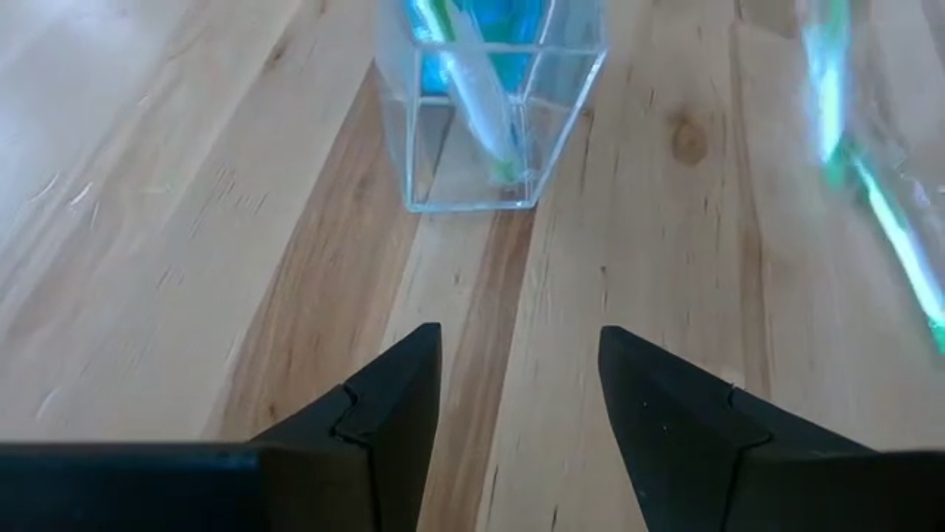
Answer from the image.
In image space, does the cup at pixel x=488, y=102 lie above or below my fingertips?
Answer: Above
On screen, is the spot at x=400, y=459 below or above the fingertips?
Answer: Below
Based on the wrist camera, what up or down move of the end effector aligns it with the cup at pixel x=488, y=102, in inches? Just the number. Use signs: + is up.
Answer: 2.1
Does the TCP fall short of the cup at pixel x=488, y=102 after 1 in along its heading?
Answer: Yes
